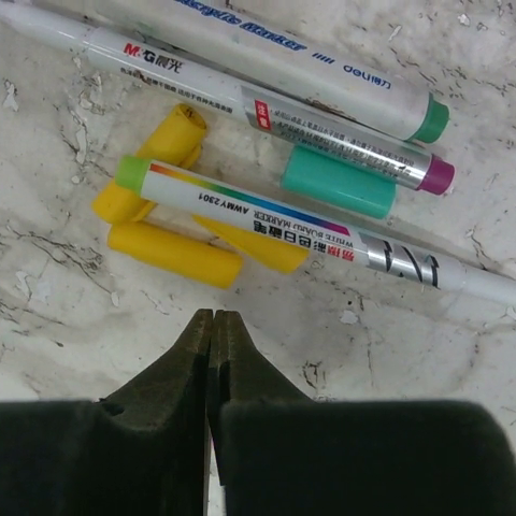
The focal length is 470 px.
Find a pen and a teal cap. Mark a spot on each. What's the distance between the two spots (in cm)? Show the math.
Pen: at (163, 183), depth: about 12.1 cm
Teal cap: at (319, 176), depth: about 12.6 cm
Offset in the image plane: about 4.1 cm
Depth offset = 12.6 - 12.1 = 0.5 cm
Distance = sqrt(offset in the image plane^2 + depth offset^2) = sqrt(4.1^2 + 0.5^2) = 4.1 cm
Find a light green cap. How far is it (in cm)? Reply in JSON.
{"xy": [132, 167], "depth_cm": 12.1}
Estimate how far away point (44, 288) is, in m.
0.17
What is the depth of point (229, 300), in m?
0.16
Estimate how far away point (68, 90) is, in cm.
13.4
